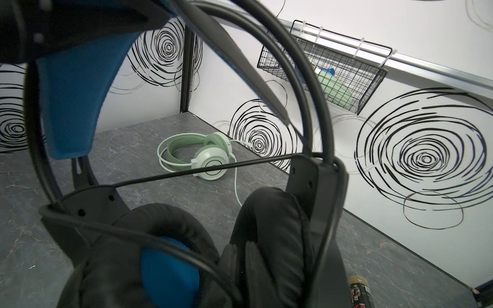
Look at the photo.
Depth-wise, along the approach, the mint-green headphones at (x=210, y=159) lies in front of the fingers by 35 cm.
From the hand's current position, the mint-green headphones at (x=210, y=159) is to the left.
